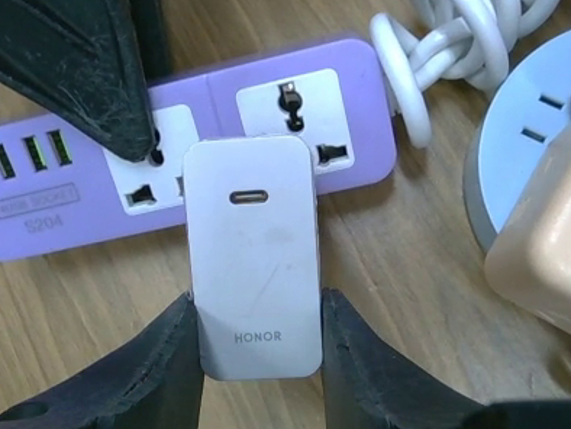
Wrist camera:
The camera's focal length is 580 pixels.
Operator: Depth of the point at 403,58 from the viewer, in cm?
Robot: 18.5 cm
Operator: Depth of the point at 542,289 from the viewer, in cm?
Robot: 12.5 cm
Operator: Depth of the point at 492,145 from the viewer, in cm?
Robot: 18.6 cm
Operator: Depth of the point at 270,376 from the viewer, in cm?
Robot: 13.6 cm
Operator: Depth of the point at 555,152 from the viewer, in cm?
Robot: 15.1 cm
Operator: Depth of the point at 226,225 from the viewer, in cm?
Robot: 13.0 cm
